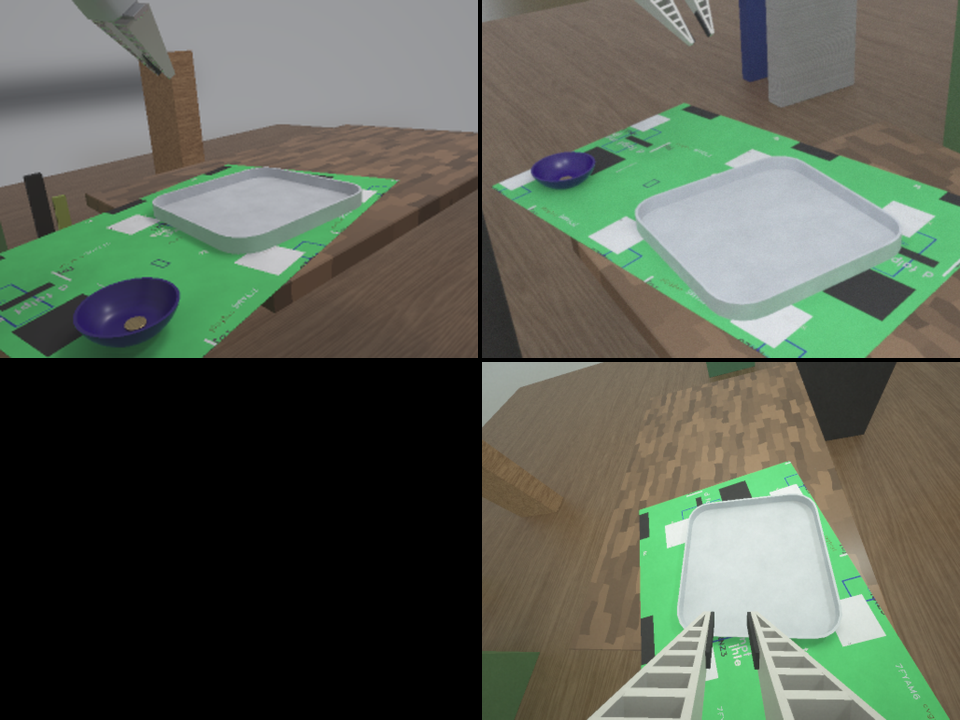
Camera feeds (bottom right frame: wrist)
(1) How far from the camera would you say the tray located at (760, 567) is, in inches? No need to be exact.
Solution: 14
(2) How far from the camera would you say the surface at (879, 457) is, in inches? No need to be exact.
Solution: 55
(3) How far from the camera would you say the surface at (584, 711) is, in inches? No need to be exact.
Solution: 41
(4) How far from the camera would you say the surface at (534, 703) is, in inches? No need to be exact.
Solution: 44
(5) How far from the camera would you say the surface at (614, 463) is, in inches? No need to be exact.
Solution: 81
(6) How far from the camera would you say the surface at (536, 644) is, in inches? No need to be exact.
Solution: 50
